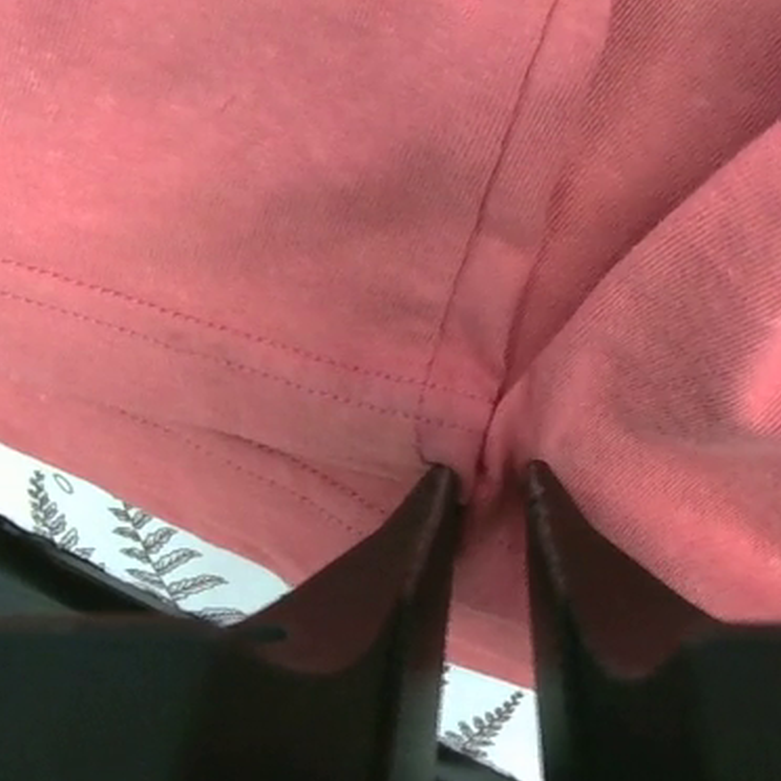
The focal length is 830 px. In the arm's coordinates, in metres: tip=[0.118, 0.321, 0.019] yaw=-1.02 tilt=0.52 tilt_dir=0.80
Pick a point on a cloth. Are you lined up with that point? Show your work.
Cloth: pixel (716, 190)
Going straight down, the gripper lands at: (488, 482)
Gap right in the picture ≈ 0.033 m
Gap up in the picture ≈ 0.055 m
Picture right, in the arm's axes = (cos(yaw), sin(yaw)) = (cos(-1.02), sin(-1.02)) = (0.523, -0.852)
Picture up, in the arm's axes = (-sin(yaw), cos(yaw)) = (0.852, 0.523)
Move = gap right * picture right + gap up * picture up = 0.033 * (0.523, -0.852) + 0.055 * (0.852, 0.523) = (0.064, 0.001) m
Goal = tip + move = (0.118, 0.321) + (0.064, 0.001) = (0.182, 0.322) m
Distance to move = sqrt(0.064^2 + 0.001^2) = 0.064 m
Lined up (within 0.02 m)? 0.064 >= 0.02, so no
